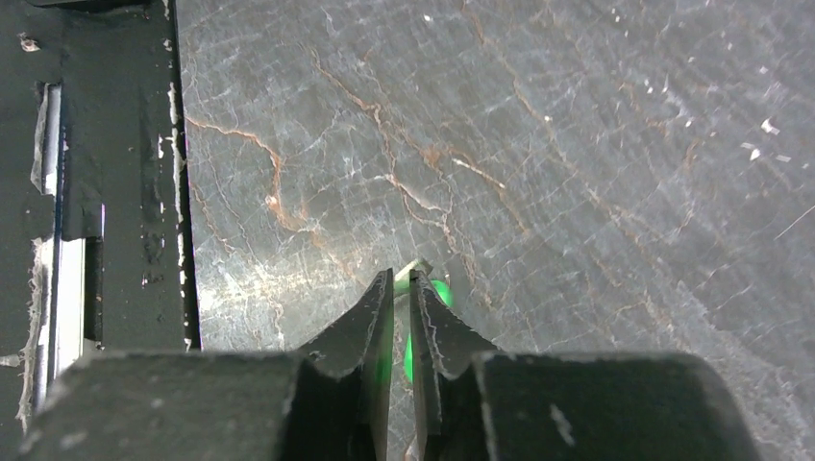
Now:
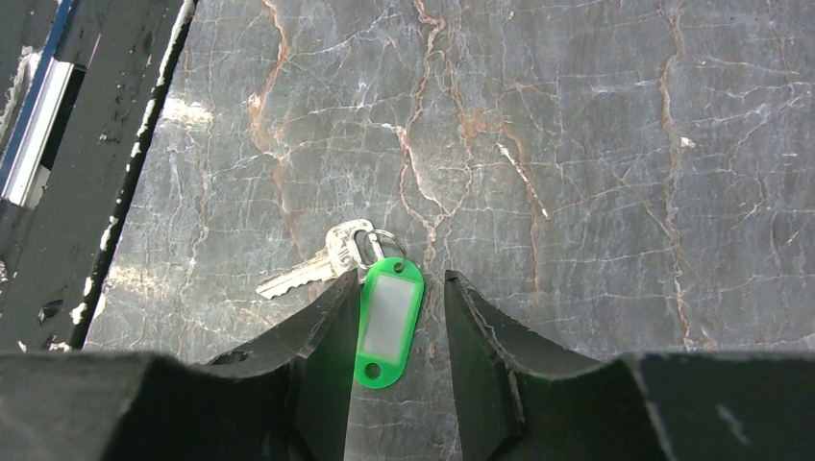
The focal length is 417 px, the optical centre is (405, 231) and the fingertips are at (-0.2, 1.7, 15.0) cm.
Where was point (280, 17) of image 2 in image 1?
[261, 140]
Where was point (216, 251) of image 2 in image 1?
[297, 317]
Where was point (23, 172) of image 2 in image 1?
[69, 347]
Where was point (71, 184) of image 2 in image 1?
[130, 332]
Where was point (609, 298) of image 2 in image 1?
[563, 214]
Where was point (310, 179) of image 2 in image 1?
[344, 232]
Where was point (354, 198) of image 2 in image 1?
[382, 230]
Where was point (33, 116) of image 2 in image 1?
[59, 297]
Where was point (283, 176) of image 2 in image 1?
[321, 240]
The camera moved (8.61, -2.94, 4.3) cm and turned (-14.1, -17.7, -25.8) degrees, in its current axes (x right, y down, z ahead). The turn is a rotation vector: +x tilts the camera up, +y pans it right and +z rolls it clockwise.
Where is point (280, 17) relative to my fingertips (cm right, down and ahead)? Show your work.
Match in image 1: (261, 140)
Lens distortion: small
Without the rotation = (261, 140) rotated by (14.1, 17.7, 25.8) degrees = (464, 3)
Shift in x = 464 - 280 = 184 px
Pixels from centre = 464 - 405 = 59 px
Depth = (focal length * move right - pixels from centre * move ahead) / shift = (417 * 8.61 - 59 * 4.3) / 184 = (3590.37 - 253.7) / 184 = 3336.67 / 184 = 18.1 cm
Right of the camera = (x - centre x) * depth / focal length = (280 - 405) * 18.1 / 417 = -5.4 cm
Down from the camera = (y - centre y) * depth / focal length = (17 - 231) * 18.1 / 417 = -9.3 cm
Offset = (right, down, depth) - fingertips = (-5.4, -9.3, 18.1) - (-0.2, 1.7, 15.0) = (-5.2, -11.0, 3.1) cm
Would closing now pinch that exact spot? no
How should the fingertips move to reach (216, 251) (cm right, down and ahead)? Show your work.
Match in image 1: (297, 317)
Lens distortion: small
Without the rotation = (297, 317) rotated by (14.1, 17.7, 25.8) degrees = (422, 190)
Shift in x = 422 - 216 = 206 px
Pixels from centre = 422 - 405 = 17 px
Depth = (focal length * move right - pixels from centre * move ahead) / shift = (417 * 8.61 - 17 * 4.3) / 206 = (3590.37 - 73.1) / 206 = 3517.27 / 206 = 17.1 cm
Right of the camera = (x - centre x) * depth / focal length = (216 - 405) * 17.1 / 417 = -7.8 cm
Down from the camera = (y - centre y) * depth / focal length = (251 - 231) * 17.1 / 417 = 0.8 cm
Offset = (right, down, depth) - fingertips = (-7.8, 0.8, 17.1) - (-0.2, 1.7, 15.0) = (-7.6, -0.9, 2.1) cm
Would closing now pinch that exact spot? no
